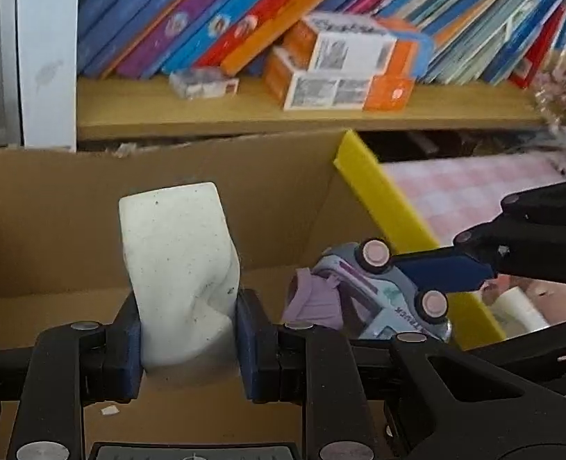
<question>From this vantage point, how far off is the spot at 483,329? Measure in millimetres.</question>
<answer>227 millimetres</answer>
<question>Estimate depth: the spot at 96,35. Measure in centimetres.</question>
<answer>39.8 centimetres</answer>
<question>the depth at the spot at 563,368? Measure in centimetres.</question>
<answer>12.0 centimetres</answer>
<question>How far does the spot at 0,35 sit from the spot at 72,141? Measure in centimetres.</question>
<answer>10.8 centimetres</answer>
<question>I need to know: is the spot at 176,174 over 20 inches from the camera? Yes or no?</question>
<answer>No</answer>
